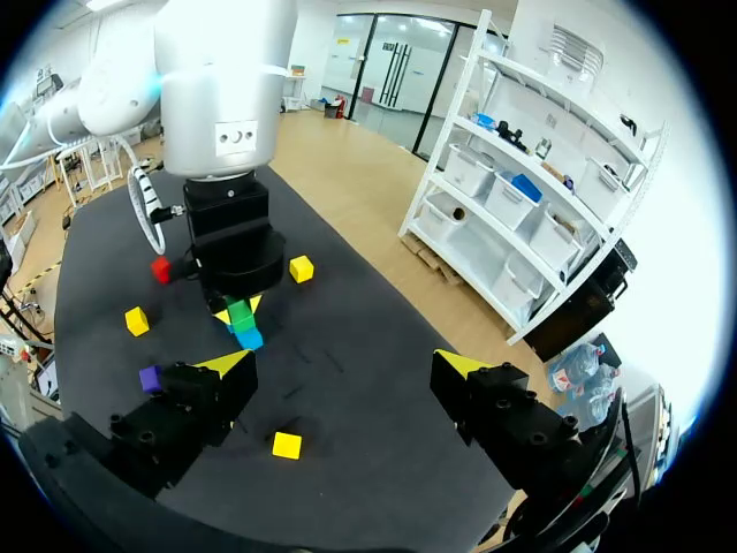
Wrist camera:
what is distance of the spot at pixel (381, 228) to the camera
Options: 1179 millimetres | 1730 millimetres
1730 millimetres
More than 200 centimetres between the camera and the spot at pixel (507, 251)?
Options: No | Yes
No
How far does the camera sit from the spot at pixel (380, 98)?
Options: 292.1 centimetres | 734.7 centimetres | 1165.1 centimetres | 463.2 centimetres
292.1 centimetres
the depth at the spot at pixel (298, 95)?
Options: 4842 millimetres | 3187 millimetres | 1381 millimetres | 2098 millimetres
3187 millimetres
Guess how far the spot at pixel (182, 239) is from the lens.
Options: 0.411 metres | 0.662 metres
0.411 metres
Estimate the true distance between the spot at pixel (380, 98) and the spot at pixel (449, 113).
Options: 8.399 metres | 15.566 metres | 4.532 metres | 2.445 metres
2.445 metres
